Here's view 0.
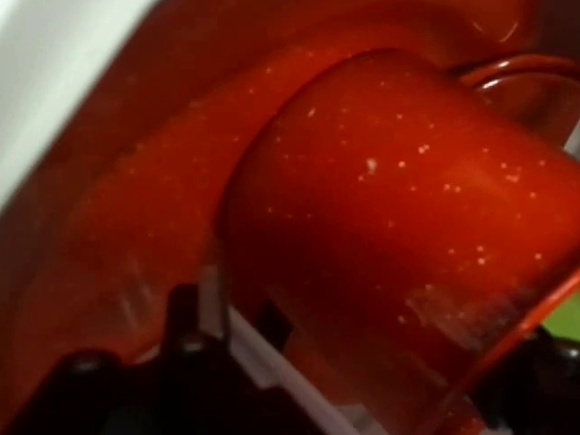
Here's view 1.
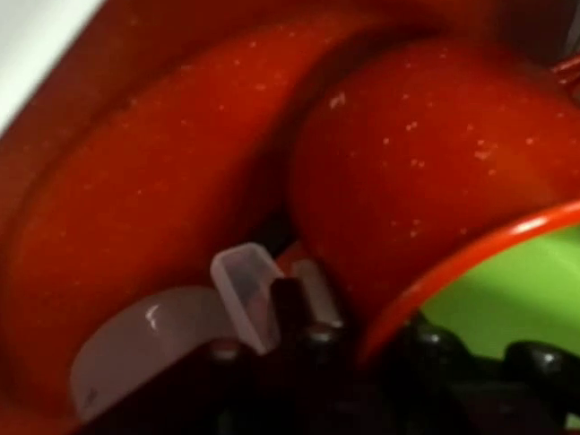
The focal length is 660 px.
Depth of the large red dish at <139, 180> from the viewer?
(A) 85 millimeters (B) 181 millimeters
(B) 181 millimeters

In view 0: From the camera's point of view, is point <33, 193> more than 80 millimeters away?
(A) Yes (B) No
(A) Yes

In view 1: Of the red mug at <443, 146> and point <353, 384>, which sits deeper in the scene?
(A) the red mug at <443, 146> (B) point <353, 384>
(A) the red mug at <443, 146>

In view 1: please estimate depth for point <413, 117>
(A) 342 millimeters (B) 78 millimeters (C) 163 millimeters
(C) 163 millimeters

